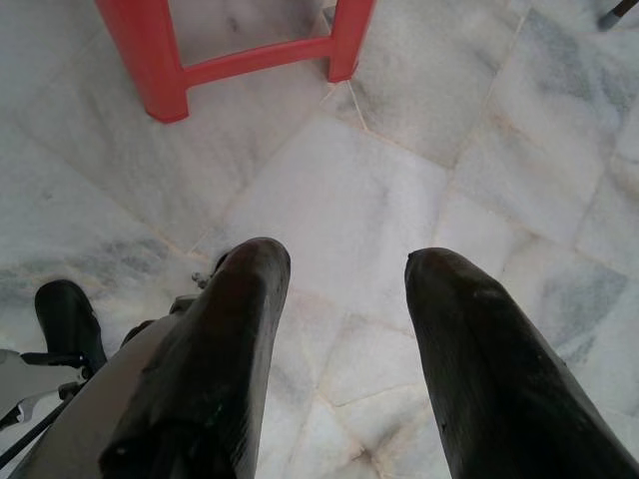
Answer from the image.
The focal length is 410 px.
Next: the spot at pixel x=542, y=168 or the spot at pixel x=199, y=252, which is closer to the camera? Answer in a sentence. I'd say the spot at pixel x=199, y=252.
Compute the depth of the spot at pixel x=277, y=61 in camera coordinates. Round it. Answer in a sentence. Its depth is about 21 inches.
Estimate depth: the spot at pixel x=629, y=310. Round it. Answer in a sentence. The camera is 31 inches from the spot at pixel x=629, y=310.
Say the depth of the spot at pixel x=534, y=170. Round it. Answer in a sentence. That's 29 inches.
